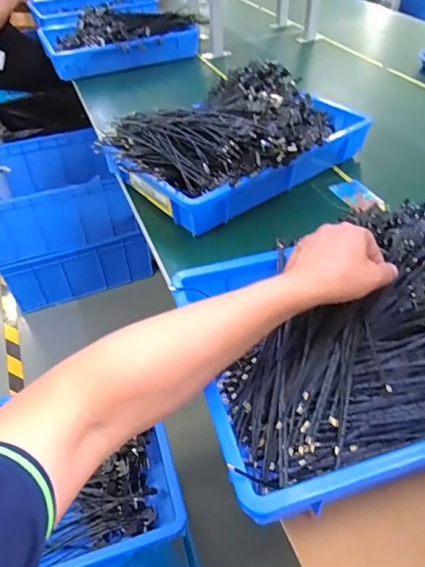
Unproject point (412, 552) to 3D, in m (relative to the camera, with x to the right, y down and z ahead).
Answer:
(0.171, 0.230, 0.374)

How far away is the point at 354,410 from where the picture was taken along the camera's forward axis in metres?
0.444

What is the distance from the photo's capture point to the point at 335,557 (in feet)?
1.254

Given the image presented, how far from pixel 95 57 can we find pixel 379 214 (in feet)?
3.430

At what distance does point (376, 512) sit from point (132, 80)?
1.302 m

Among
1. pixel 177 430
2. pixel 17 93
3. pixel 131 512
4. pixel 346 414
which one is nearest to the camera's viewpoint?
pixel 346 414

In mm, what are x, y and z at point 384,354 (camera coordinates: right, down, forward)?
(191, 79, 486)

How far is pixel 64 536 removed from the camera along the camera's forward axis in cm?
62.2

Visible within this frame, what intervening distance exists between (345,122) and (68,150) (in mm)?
1234

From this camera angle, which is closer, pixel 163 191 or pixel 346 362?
pixel 346 362

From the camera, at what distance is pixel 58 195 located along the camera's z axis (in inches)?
57.32

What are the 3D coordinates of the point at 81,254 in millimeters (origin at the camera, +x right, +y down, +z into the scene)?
(-483, -106, 1607)

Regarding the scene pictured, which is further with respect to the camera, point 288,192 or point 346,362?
point 288,192

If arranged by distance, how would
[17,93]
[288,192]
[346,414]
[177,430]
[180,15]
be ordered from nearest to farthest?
1. [346,414]
2. [288,192]
3. [177,430]
4. [180,15]
5. [17,93]

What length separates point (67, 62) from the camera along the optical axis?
1.228 metres

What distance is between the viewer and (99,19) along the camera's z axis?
1268mm

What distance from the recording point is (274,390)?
455 millimetres

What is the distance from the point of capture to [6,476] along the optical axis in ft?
0.772

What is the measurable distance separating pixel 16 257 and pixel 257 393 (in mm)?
1312

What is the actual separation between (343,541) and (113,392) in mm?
252

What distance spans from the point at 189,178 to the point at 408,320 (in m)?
0.403

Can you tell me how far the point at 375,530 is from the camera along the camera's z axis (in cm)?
39.2

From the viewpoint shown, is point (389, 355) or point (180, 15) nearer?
point (389, 355)
